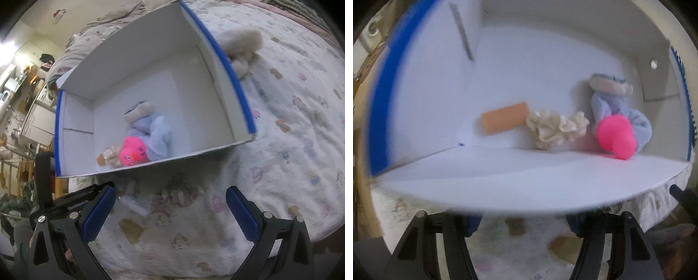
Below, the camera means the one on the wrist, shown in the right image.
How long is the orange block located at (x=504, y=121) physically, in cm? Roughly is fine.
It's about 5 cm long.
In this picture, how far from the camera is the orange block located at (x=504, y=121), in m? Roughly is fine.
0.13 m from the camera.
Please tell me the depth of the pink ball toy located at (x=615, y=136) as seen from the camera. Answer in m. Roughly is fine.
0.11 m from the camera.
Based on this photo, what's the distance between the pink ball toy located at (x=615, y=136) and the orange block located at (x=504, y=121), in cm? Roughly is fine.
About 11 cm, straight-line.
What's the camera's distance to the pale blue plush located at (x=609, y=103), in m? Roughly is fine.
0.13 m, roughly.
